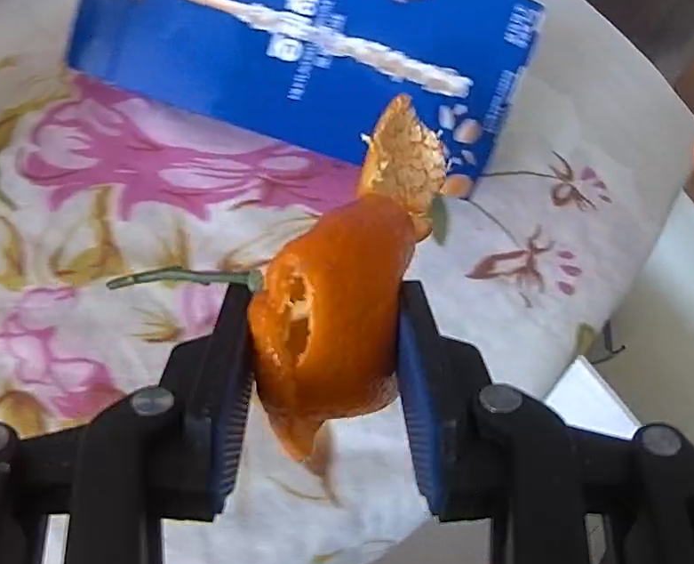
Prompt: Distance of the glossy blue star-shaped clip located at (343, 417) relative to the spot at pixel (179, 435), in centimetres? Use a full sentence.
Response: I'd need a view that shows the glossy blue star-shaped clip, and this one doesn't.

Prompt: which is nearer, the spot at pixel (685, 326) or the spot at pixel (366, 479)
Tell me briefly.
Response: The spot at pixel (366, 479), it seems.

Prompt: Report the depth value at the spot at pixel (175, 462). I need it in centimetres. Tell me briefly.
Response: Somewhere near 7.3 cm.

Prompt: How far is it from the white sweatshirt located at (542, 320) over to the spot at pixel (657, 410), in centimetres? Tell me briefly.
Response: I can't spot any white sweatshirt.

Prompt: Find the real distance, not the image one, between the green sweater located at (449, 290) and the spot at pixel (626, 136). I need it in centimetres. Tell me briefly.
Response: The camera can't see the green sweater from here.

